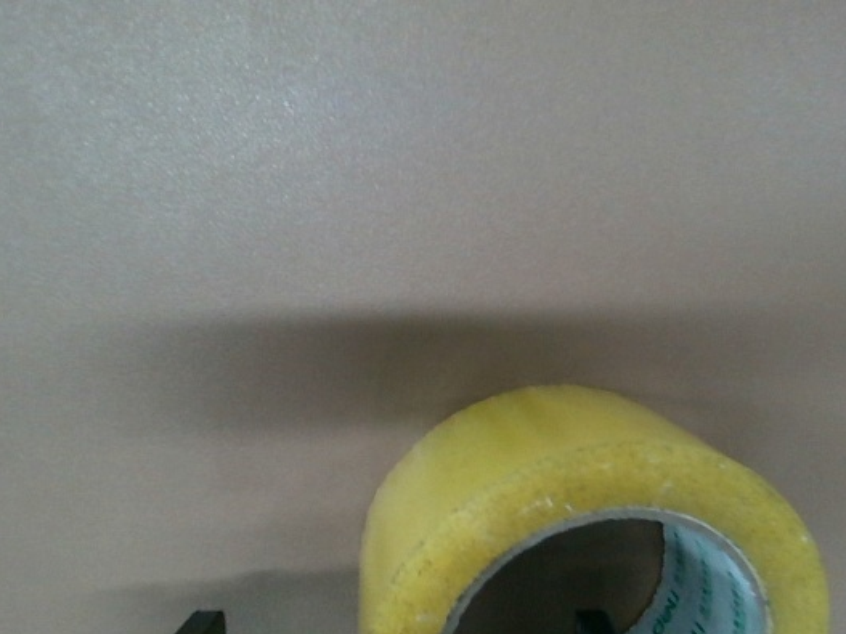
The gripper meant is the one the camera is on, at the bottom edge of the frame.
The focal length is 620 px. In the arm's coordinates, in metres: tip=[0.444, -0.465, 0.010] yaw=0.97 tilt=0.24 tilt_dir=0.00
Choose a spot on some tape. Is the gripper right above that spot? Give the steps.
Tape: at (554, 501)
Where the gripper would land: (401, 627)
Offset right in the picture ≈ 0.030 m
Offset up in the picture ≈ 0.051 m
Picture right, in the arm's axes = (cos(yaw), sin(yaw)) = (cos(0.97), sin(0.97)) = (0.565, 0.825)
Picture up, in the arm's axes = (-sin(yaw), cos(yaw)) = (-0.825, 0.565)
Move = offset right × picture right + offset up × picture up = 0.030 × (0.565, 0.825) + 0.051 × (-0.825, 0.565) = (-0.025, 0.054) m
Target = tip + move = (0.444, -0.465) + (-0.025, 0.054) = (0.419, -0.411) m
Distance to move = √((-0.025)² + 0.054²) = 0.060 m
Lined up (within 0.02 m)? 0.060 ≥ 0.02, so no
